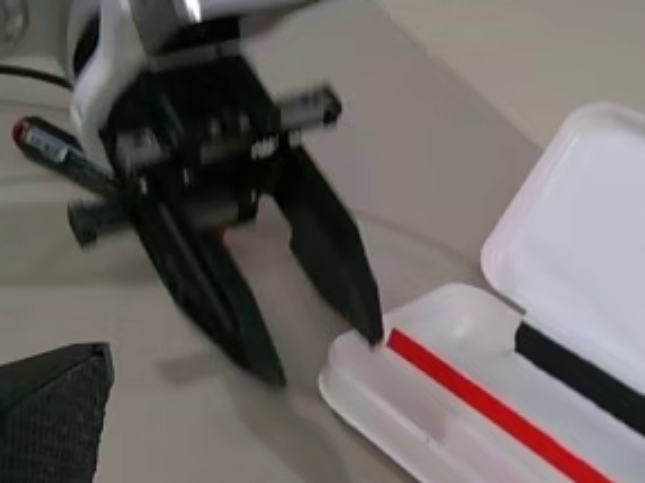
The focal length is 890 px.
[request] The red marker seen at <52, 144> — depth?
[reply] 16.4 inches
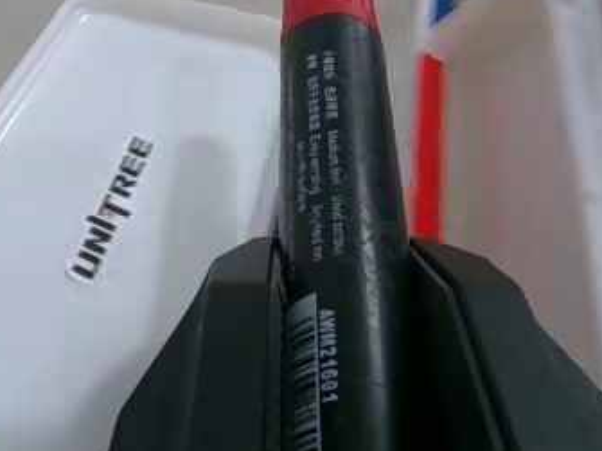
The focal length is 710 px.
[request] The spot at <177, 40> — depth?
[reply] 9.1 inches
